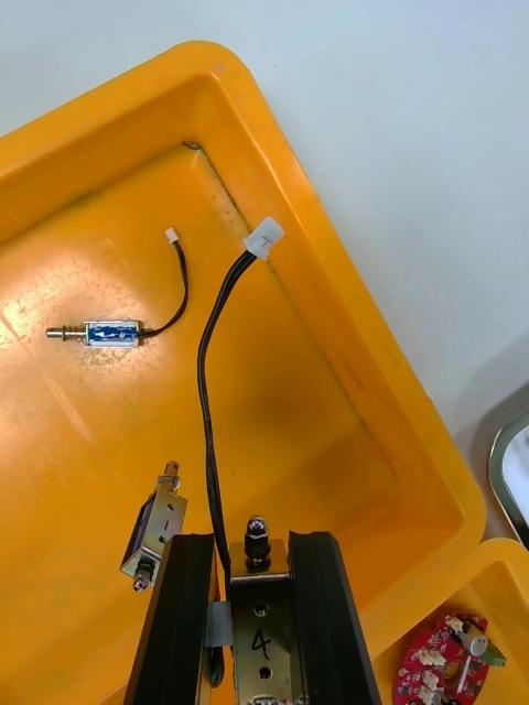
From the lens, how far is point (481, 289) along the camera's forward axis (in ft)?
1.031

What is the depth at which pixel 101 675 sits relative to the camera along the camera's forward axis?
0.272 metres

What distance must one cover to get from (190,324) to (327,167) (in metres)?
0.137

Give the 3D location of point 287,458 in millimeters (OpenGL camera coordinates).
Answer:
(22, -78, -289)

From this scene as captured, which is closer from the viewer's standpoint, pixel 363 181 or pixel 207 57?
pixel 207 57

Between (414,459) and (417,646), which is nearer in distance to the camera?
(414,459)

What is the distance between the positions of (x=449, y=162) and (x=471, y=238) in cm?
5.6

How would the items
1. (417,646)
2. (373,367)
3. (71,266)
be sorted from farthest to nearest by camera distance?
(417,646) > (71,266) > (373,367)

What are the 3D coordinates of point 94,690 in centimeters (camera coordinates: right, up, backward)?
(-10.1, -22.1, -27.1)

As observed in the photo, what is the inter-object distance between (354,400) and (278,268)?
10.3 centimetres

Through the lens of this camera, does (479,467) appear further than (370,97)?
Yes

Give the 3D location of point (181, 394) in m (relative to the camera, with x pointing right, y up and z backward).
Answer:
(-0.045, -0.033, -0.271)

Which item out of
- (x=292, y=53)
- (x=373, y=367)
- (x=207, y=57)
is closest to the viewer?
(x=207, y=57)

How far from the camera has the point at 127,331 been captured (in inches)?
9.77

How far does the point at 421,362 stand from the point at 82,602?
0.894ft

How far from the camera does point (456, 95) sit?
302mm

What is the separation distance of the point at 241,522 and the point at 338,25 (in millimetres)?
334

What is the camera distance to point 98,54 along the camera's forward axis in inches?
9.93

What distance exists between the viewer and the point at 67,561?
10.35 inches

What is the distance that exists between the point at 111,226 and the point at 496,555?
298 mm

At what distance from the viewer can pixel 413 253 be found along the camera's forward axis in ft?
0.989

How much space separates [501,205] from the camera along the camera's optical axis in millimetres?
314

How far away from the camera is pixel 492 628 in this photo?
0.329 meters
